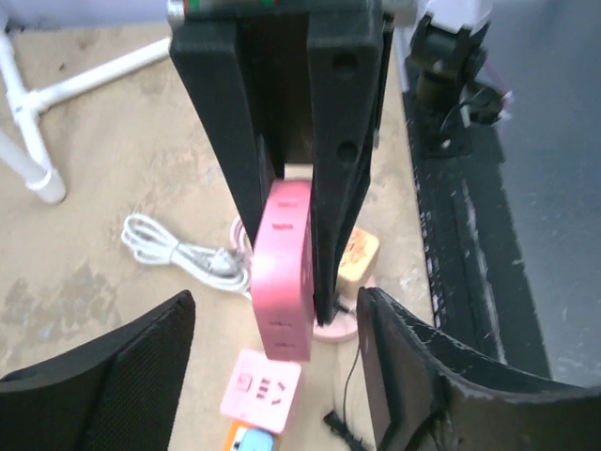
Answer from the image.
The distance from the camera to the spot at <71, 256> is 0.53 m.
Ranking the spot at <385, 156> and the spot at <308, 295> by depth, the farther comes out as the spot at <385, 156>.
From the viewpoint of this photo, the spot at <352, 141> is 0.14 m away.
In terms of distance to the camera, between the spot at <67, 318> and the spot at <278, 43> the larger belongs to the spot at <67, 318>.
Measured from the camera, the spot at <403, 430> is 0.09 m away.
The actual distance between the spot at <352, 141> and the spot at <403, 430> is close to 0.09 m.
